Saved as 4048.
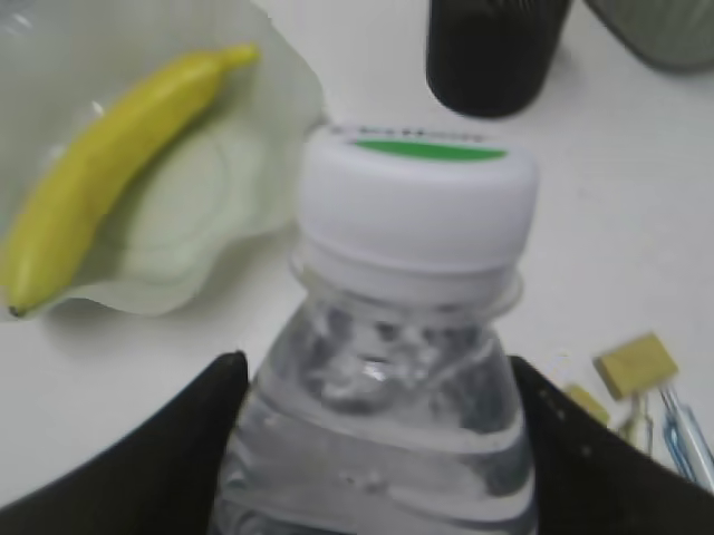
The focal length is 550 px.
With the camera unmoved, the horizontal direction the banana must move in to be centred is right.
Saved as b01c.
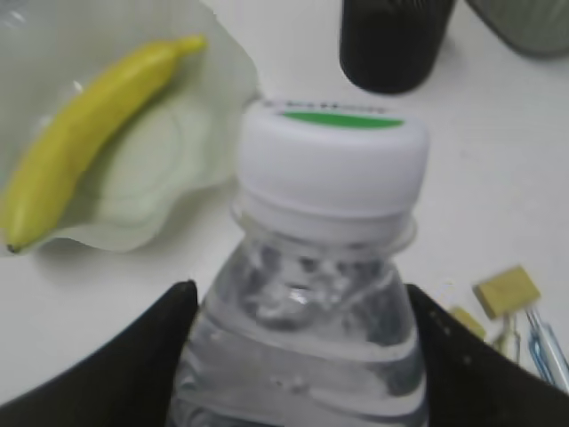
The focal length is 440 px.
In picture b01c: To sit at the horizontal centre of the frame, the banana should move right.
